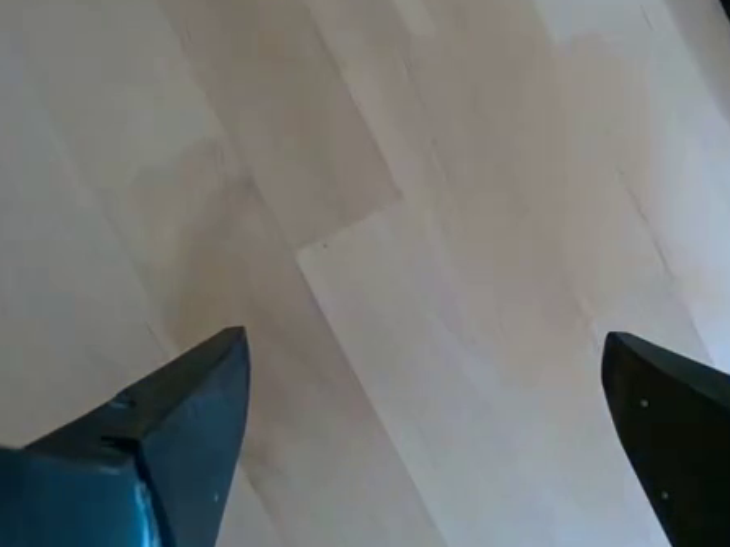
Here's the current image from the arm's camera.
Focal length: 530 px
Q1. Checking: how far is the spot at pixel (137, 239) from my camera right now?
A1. 180 mm

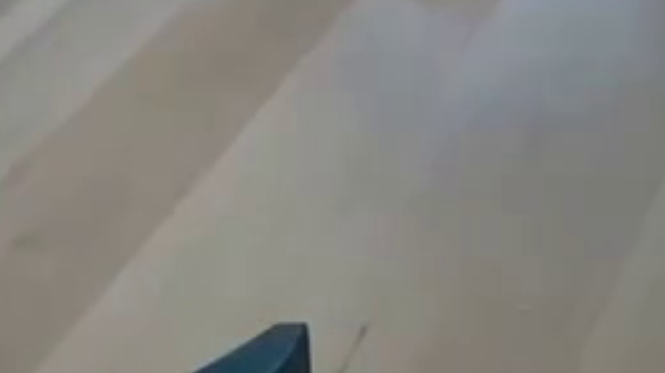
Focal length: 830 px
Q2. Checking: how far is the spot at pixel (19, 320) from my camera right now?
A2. 255 mm

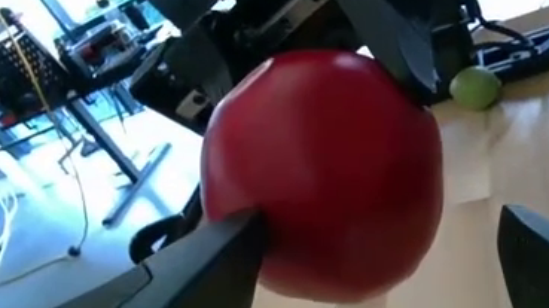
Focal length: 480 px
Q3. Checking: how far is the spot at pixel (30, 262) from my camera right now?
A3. 3380 mm

